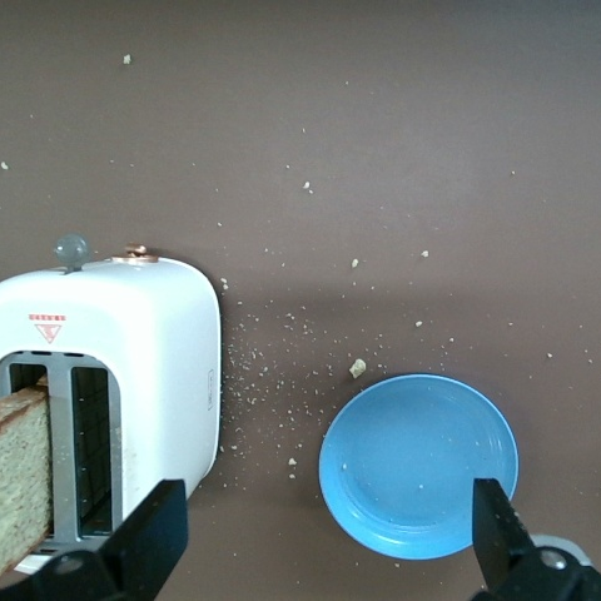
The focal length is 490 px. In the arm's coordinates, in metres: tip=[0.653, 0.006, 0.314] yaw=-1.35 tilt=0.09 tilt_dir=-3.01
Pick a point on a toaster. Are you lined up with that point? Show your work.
Toaster: pixel (120, 331)
Spot straight below the gripper: (354, 311)
Error right in the image ≈ -0.151 m
Error up in the image ≈ 0.020 m, ignoring height (the point only appears below the landing spot because of the viewpoint)
Image right, in the arm's axes = (cos(yaw), sin(yaw)) = (cos(-1.35), sin(-1.35)) = (0.219, -0.976)
Image up, in the arm's axes = (-sin(yaw), cos(yaw)) = (0.976, 0.219)
Move = error right × image right + error up × image up = -0.151 × (0.219, -0.976) + 0.020 × (0.976, 0.219) = (-0.014, 0.152) m
New position = tip + move = (0.653, 0.006) + (-0.014, 0.152) = (0.639, 0.158) m
Length of the move = √((-0.014)² + 0.152²) = 0.153 m
Lined up (within 0.02 m)? 0.153 ≥ 0.02, so no
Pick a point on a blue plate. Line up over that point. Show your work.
Blue plate: pixel (406, 447)
Spot straight below the gripper: (354, 311)
Error right in the image ≈ 0.050 m
Error up in the image ≈ -0.142 m
Image right, in the arm's axes = (cos(yaw), sin(yaw)) = (cos(-1.35), sin(-1.35)) = (0.219, -0.976)
Image up, in the arm's axes = (-sin(yaw), cos(yaw)) = (0.976, 0.219)
Move = error right × image right + error up × image up = 0.050 × (0.219, -0.976) + (-0.142) × (0.976, 0.219) = (-0.128, -0.080) m
New position = tip + move = (0.653, 0.006) + (-0.128, -0.080) = (0.525, -0.074) m
Length of the move = √((-0.128)² + (-0.080)²) = 0.151 m
Lined up before the move (within 0.02 m)? 0.151 ≥ 0.02, so no
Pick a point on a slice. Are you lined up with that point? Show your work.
Slice: pixel (3, 453)
Spot straight below the gripper: (354, 311)
Error right in the image ≈ -0.214 m
Error up in the image ≈ -0.049 m
Image right, in the arm's axes = (cos(yaw), sin(yaw)) = (cos(-1.35), sin(-1.35)) = (0.219, -0.976)
Image up, in the arm's axes = (-sin(yaw), cos(yaw)) = (0.976, 0.219)
Move = error right × image right + error up × image up = -0.214 × (0.219, -0.976) + (-0.049) × (0.976, 0.219) = (-0.095, 0.198) m
New position = tip + move = (0.653, 0.006) + (-0.095, 0.198) = (0.558, 0.204) m
Length of the move = √((-0.095)² + 0.198²) = 0.220 m
Lined up (within 0.02 m)? 0.220 ≥ 0.02, so no
